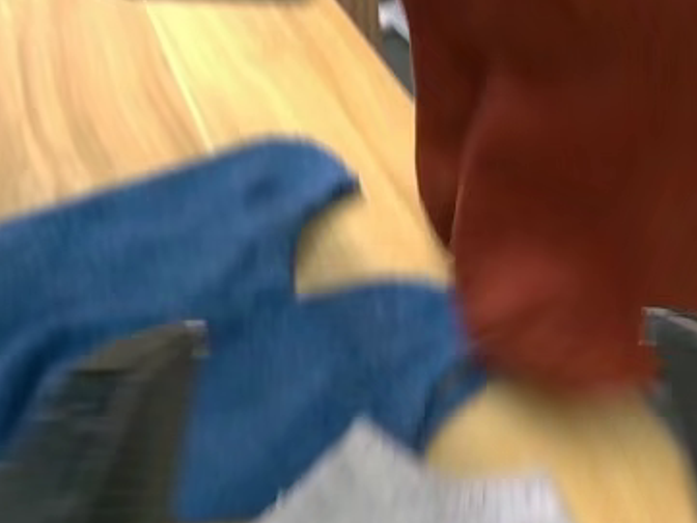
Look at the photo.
spatial distance the spot at pixel <275, 56> to the spot at pixel <445, 425> (inches): 9.6
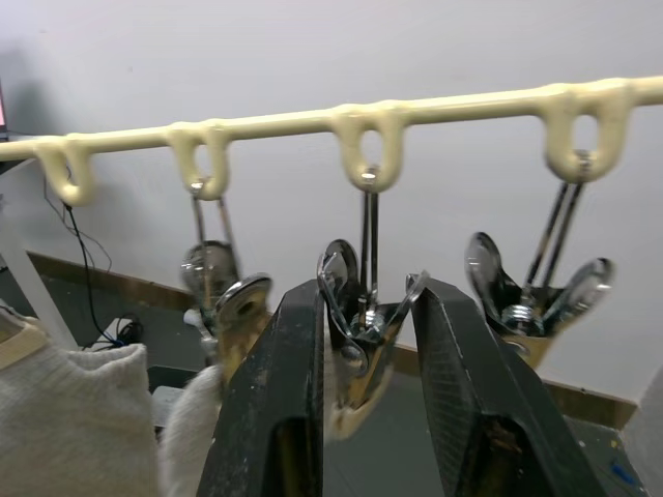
spatial distance the spot at pixel <92, 399> to the spot at pixel <141, 145> (inches): 4.8
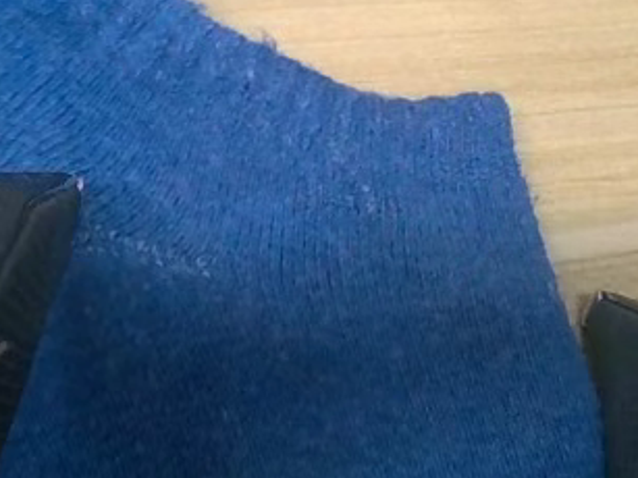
spatial distance the spot at pixel <50, 429> to the spot at pixel <321, 52> (inches): 2.6
